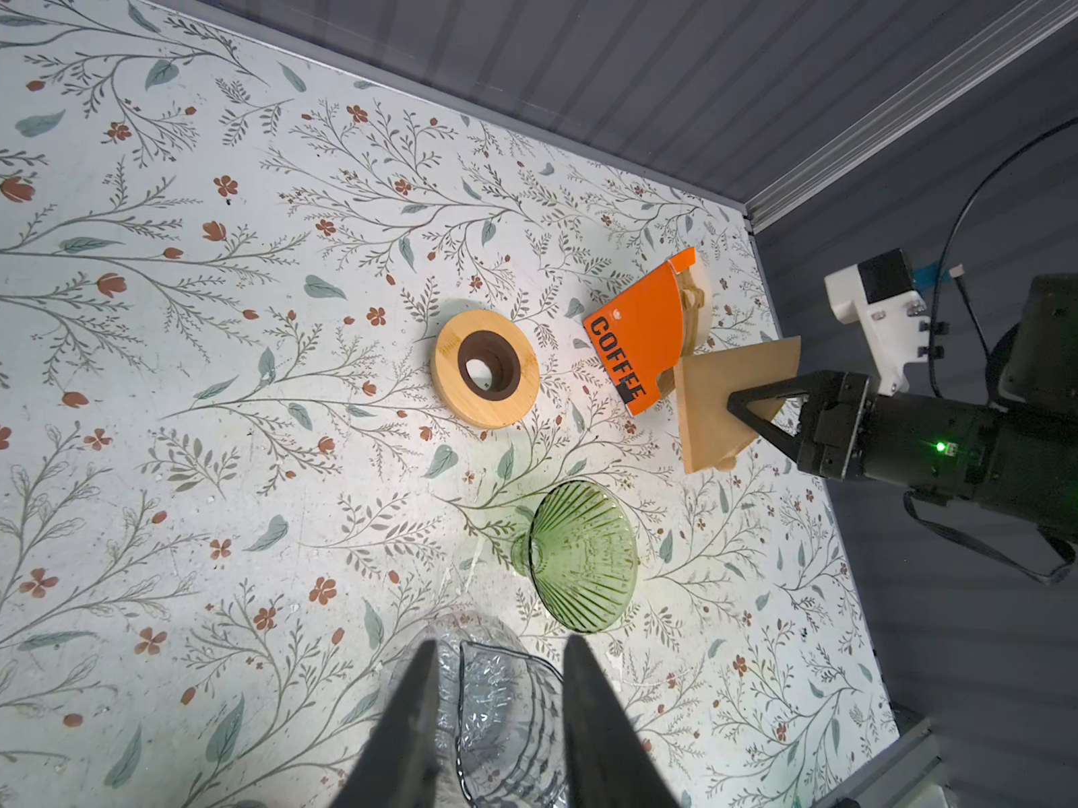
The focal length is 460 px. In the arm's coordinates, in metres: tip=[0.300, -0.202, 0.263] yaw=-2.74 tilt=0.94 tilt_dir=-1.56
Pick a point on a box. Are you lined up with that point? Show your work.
Box: at (637, 342)
Going straight down, the gripper lands at: (320, 620)
Offset right in the picture ≈ 0.259 m
Offset up in the picture ≈ 0.231 m
Picture right, in the arm's axes = (cos(yaw), sin(yaw)) = (cos(-2.74), sin(-2.74)) = (-0.920, -0.391)
Picture up, in the arm's axes = (-sin(yaw), cos(yaw)) = (0.391, -0.920)
Move = offset right · picture right + offset up · picture up = 0.259 · (-0.920, -0.391) + 0.231 · (0.391, -0.920) = (-0.148, -0.314) m
Goal = tip + move = (0.300, -0.202) + (-0.148, -0.314) = (0.152, -0.516) m
Distance to move = √((-0.148)² + (-0.314)²) = 0.347 m
Lined up (within 0.02 m)? 0.347 ≥ 0.02, so no
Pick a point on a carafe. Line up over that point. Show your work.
Carafe: at (497, 699)
Going straight down, the gripper lands at: (320, 620)
Offset right in the picture ≈ 0.133 m
Offset up in the picture ≈ -0.053 m
Picture right, in the arm's axes = (cos(yaw), sin(yaw)) = (cos(-2.74), sin(-2.74)) = (-0.920, -0.391)
Picture up, in the arm's axes = (-sin(yaw), cos(yaw)) = (0.391, -0.920)
Move = offset right · picture right + offset up · picture up = 0.133 · (-0.920, -0.391) + (-0.053) · (0.391, -0.920) = (-0.143, -0.003) m
Goal = tip + move = (0.300, -0.202) + (-0.143, -0.003) = (0.157, -0.205) m
Distance to move = √((-0.143)² + (-0.003)²) = 0.143 m
Lined up already (within 0.02 m)? 0.143 ≥ 0.02, so no
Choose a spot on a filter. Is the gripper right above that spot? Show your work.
Filter: at (721, 406)
Going straight down, the gripper lands at: (320, 620)
Offset right in the picture ≈ 0.297 m
Offset up in the picture ≈ 0.156 m
Picture right, in the arm's axes = (cos(yaw), sin(yaw)) = (cos(-2.74), sin(-2.74)) = (-0.920, -0.391)
Picture up, in the arm's axes = (-sin(yaw), cos(yaw)) = (0.391, -0.920)
Move = offset right · picture right + offset up · picture up = 0.297 · (-0.920, -0.391) + 0.156 · (0.391, -0.920) = (-0.212, -0.260) m
Goal = tip + move = (0.300, -0.202) + (-0.212, -0.260) = (0.088, -0.462) m
Distance to move = √((-0.212)² + (-0.260)²) = 0.335 m
Lined up (within 0.02 m)? 0.335 ≥ 0.02, so no
